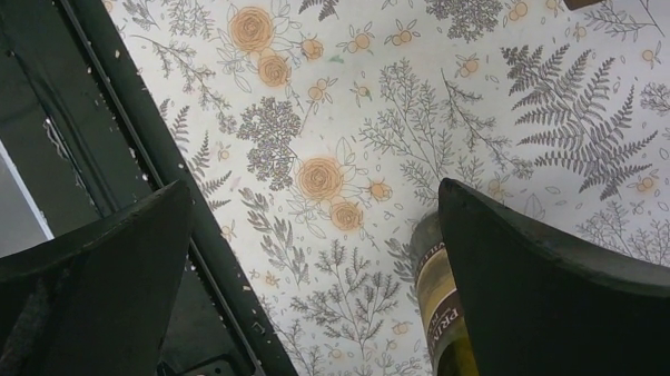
<question>How far must the fingertips go to be at the bottle?</question>
<answer>0.132 m.</answer>
